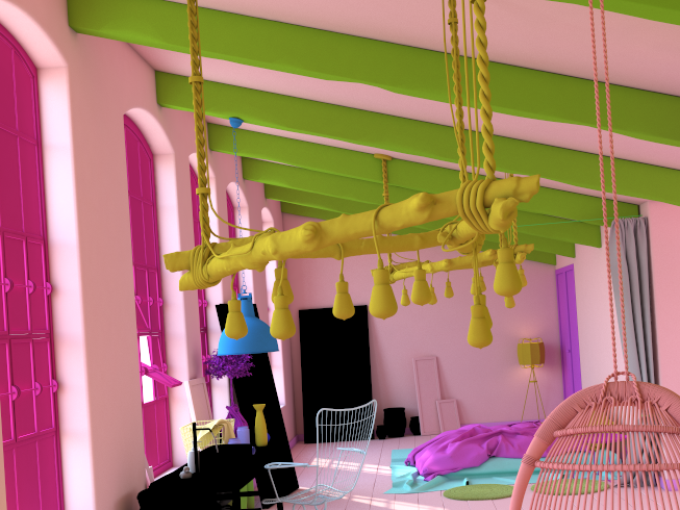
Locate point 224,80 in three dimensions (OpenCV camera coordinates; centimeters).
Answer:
(-95, -144, 782)

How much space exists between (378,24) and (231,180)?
5892 mm

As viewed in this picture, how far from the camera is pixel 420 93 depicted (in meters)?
5.78

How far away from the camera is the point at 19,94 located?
5.64m

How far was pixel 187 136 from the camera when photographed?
903cm

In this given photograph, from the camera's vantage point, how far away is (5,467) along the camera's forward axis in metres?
4.98

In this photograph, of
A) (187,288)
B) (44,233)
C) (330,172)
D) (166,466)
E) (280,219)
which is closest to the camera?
(187,288)

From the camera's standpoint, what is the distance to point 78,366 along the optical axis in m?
5.74

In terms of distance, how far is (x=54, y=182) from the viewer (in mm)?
5836

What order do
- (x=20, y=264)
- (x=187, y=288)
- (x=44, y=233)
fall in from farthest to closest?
1. (x=44, y=233)
2. (x=20, y=264)
3. (x=187, y=288)

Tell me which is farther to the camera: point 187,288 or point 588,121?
point 588,121

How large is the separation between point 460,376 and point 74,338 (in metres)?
10.2

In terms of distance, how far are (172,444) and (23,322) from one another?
3.19 metres

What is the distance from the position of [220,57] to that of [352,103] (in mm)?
1933

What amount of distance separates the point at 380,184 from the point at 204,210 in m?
7.70

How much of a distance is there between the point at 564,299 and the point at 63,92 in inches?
401

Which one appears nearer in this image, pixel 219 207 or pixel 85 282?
pixel 85 282

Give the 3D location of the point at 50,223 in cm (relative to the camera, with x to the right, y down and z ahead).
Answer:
(-179, -19, 582)

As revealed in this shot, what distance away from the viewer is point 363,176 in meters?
9.82

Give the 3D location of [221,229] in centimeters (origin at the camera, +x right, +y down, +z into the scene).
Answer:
(-131, -28, 1030)

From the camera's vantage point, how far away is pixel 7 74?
18.0 ft

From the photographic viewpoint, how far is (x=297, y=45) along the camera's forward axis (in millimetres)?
5826

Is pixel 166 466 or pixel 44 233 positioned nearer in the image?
pixel 44 233
